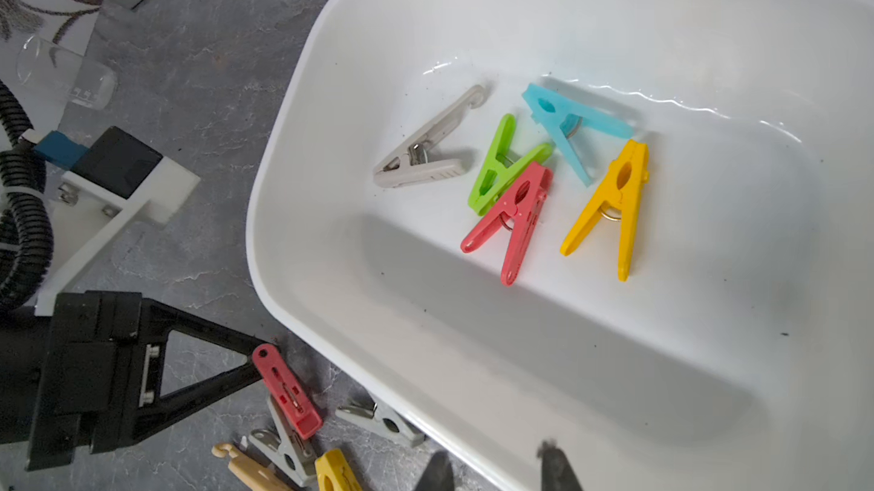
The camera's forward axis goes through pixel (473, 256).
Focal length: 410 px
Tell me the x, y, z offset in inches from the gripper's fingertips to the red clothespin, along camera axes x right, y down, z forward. -4.7, 1.2, 5.8
